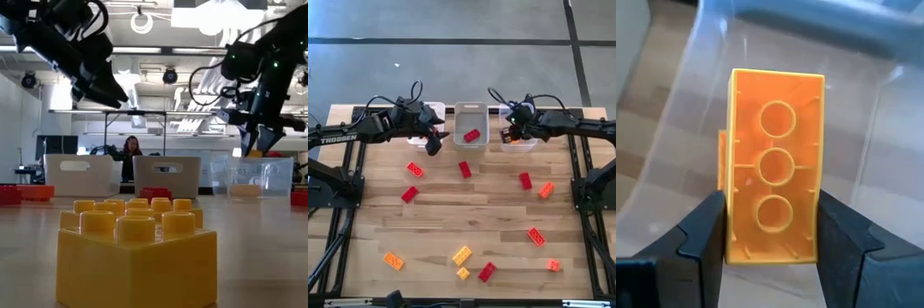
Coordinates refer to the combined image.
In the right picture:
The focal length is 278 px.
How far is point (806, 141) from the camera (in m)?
0.093
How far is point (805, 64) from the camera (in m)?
0.208
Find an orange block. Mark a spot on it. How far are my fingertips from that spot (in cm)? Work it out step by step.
Where the fingertips would meet: pixel (767, 202), depth ≈ 10.9 cm
Orange block: pixel (774, 163), depth ≈ 9.3 cm
Ahead = object depth - fingertip depth = 9.3 - 10.9 = -1.6 cm
Right of the fingertips ≈ 0.1 cm
Down from the fingertips ≈ -1.6 cm
Total distance = √(ahead² + right² + down²) = √((-1.6)² + 0.1² + (-1.6)²) = 2.3 cm
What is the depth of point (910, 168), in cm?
20.2
